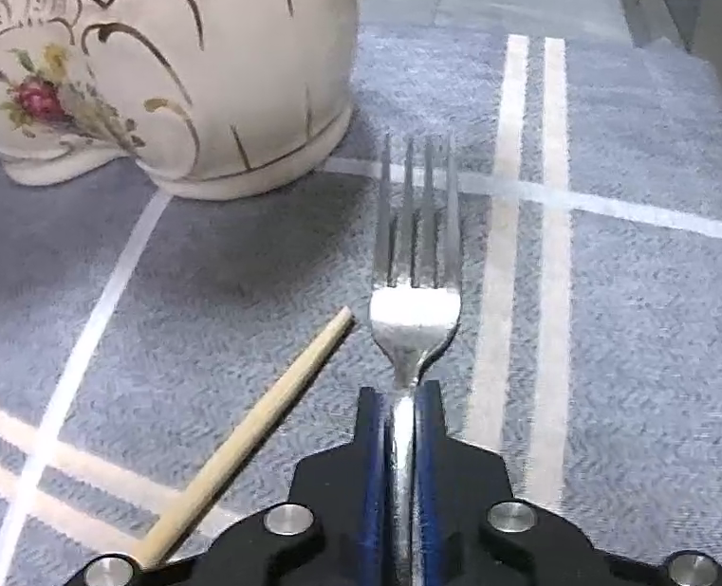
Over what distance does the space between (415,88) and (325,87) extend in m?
0.050

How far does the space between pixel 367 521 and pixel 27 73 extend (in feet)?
0.530

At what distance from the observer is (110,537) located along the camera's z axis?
0.121m

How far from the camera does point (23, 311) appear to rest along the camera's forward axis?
16.7 centimetres

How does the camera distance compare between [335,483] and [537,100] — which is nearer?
[335,483]

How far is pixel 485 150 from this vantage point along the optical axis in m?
0.176

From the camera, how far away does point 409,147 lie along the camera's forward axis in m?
0.182

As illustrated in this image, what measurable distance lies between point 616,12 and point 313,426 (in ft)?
4.444

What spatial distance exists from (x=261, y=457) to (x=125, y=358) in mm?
51

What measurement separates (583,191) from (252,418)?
11.2 centimetres

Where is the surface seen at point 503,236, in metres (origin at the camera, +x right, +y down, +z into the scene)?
(0.039, -0.015, 0.156)

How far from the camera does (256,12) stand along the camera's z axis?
13.0 cm

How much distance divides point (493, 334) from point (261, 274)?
0.066m

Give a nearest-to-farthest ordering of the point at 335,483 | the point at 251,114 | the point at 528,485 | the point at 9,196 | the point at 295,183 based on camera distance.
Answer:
1. the point at 335,483
2. the point at 528,485
3. the point at 251,114
4. the point at 295,183
5. the point at 9,196

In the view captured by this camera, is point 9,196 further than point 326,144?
Yes

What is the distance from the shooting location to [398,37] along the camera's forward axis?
0.219 m

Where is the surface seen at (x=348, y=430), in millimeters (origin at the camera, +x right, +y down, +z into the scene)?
(-3, 31, 130)

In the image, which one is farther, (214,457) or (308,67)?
(308,67)

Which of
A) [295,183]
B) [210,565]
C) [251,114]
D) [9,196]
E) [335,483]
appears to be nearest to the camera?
[210,565]

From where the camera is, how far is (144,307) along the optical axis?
161mm

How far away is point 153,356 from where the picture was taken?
0.151m

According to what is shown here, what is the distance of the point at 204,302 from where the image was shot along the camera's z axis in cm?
15.9

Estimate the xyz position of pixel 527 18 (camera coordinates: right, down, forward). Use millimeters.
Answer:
(365, -609, 1158)
